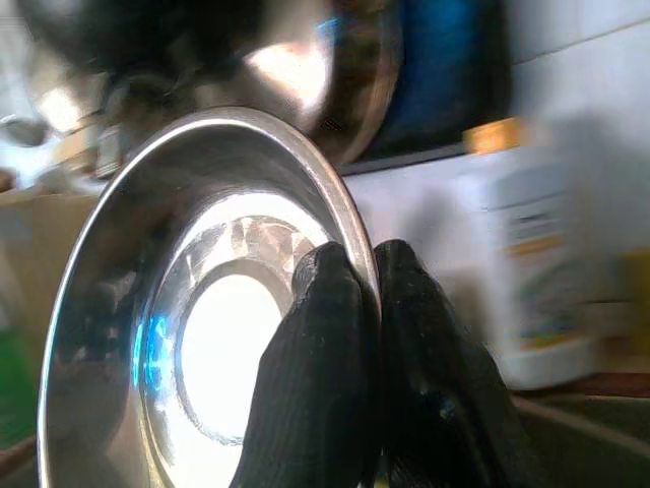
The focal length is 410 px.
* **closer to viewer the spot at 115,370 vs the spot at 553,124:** the spot at 115,370
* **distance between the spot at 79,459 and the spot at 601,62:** 43.4 cm
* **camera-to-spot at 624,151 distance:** 34.0 cm
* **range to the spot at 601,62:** 33.4 cm
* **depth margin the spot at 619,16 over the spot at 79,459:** 16.8 cm
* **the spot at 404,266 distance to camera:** 8.2 cm
